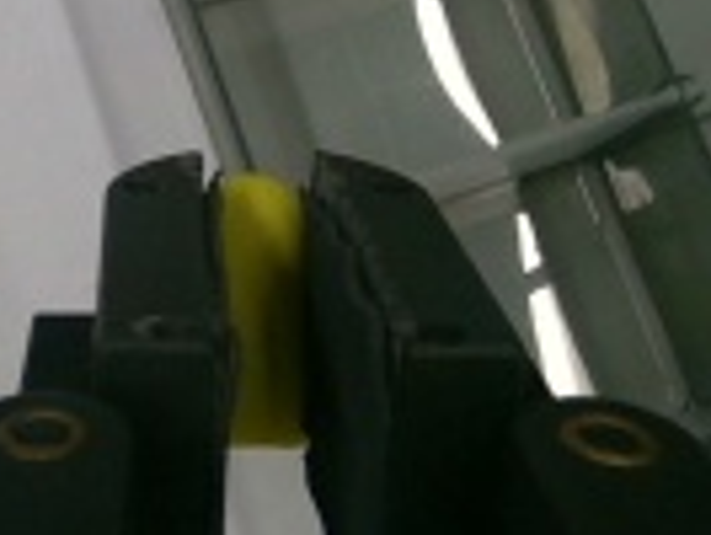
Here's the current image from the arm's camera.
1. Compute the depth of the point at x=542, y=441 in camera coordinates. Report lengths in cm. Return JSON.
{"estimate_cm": 6.6}
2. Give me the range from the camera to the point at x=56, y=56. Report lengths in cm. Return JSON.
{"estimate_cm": 20.5}
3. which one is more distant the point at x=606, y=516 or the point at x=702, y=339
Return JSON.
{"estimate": "point at x=702, y=339"}
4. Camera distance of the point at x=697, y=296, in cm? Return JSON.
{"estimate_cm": 19.7}
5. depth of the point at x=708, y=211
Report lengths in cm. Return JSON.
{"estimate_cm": 18.4}
